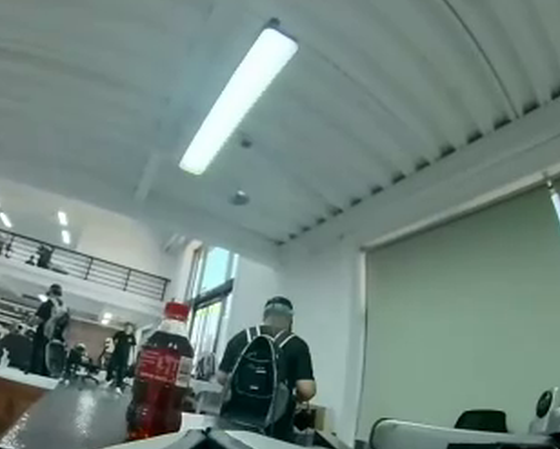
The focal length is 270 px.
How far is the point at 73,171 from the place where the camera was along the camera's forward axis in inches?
92.91

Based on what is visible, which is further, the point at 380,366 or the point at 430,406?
the point at 380,366

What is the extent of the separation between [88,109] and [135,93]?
0.455 metres

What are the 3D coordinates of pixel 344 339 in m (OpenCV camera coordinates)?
(0.616, 0.989, 2.384)

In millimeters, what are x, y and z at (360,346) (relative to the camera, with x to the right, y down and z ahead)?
(770, 1045, 2368)

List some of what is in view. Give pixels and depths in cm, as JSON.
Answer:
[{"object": "bottle", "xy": [157, 377], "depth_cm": 21.7}]

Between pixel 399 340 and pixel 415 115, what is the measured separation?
66.51 inches

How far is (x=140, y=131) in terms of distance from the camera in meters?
2.065

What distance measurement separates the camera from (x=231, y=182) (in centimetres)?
265.7

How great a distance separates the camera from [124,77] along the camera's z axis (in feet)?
5.395

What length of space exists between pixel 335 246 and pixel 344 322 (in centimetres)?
79.5

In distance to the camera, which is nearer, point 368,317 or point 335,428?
point 335,428

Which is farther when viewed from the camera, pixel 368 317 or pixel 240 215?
pixel 240 215

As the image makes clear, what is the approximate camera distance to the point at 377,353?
2265mm

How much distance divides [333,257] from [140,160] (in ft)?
6.845

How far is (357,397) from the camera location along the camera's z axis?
84.56 inches

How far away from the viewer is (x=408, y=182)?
97.00 inches

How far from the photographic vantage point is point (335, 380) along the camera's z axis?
2233 mm
